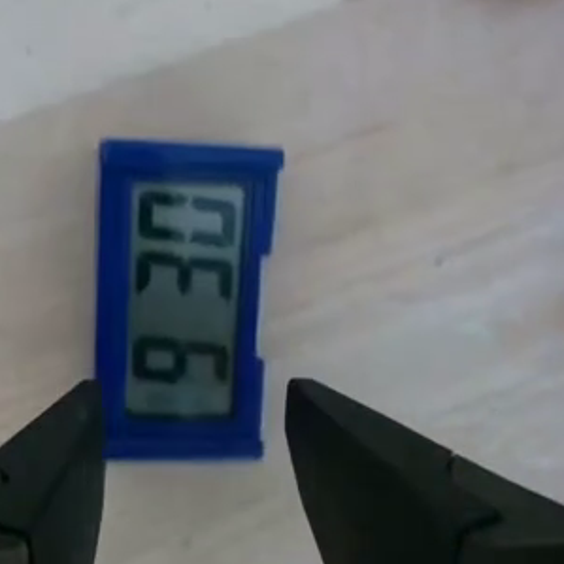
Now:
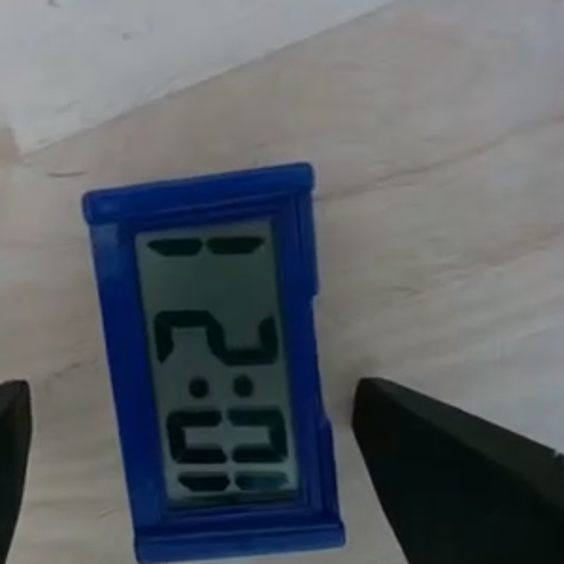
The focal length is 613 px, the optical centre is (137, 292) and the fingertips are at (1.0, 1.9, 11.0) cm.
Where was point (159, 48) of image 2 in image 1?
[58, 62]
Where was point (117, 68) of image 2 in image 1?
[22, 77]
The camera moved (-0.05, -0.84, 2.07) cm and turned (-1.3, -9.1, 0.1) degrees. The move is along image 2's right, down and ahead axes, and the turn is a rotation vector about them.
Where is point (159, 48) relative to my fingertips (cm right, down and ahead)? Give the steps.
Same point in image 1: (58, 62)
Lens distortion: small
With the camera's turn undone = (58, 62) rotated by (1.3, 9.1, -0.1) degrees = (155, 48)
Parallax in x = 155 - 159 = -4 px, too small to triangulate
Depth ≈ 10.3 cm
Right of the camera = (x - centre x) * depth / focal length = (159 - 137) * 10.3 / 613 = 0.4 cm
Down from the camera = (y - centre y) * depth / focal length = (48 - 292) * 10.3 / 613 = -4.1 cm
From the fingertips = (right, down, depth) - fingertips = (0.4, -4.1, 10.3) - (1.0, 1.9, 11.0) = (-0.6, -6.0, -0.7) cm
Between the fingers? no
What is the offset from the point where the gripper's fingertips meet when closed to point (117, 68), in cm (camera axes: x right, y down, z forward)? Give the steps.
Same point in image 1: (22, 77)
Lens distortion: small
With the camera's turn undone = (22, 77) rotated by (1.3, 9.1, -0.1) degrees = (120, 65)
Parallax in x = 120 - 117 = 3 px, too small to triangulate
Depth ≈ 10.4 cm
Right of the camera = (x - centre x) * depth / focal length = (117 - 137) * 10.4 / 613 = -0.3 cm
Down from the camera = (y - centre y) * depth / focal length = (68 - 292) * 10.4 / 613 = -3.8 cm
From the fingertips = (right, down, depth) - fingertips = (-0.3, -3.8, 10.4) - (1.0, 1.9, 11.0) = (-1.3, -5.7, -0.6) cm
Between the fingers? no
